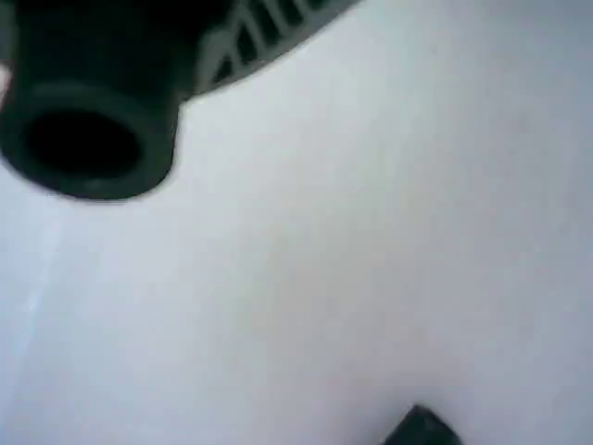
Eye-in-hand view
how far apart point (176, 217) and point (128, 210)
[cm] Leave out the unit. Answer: 3.2
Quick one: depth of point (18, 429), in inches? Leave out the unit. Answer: 9.6
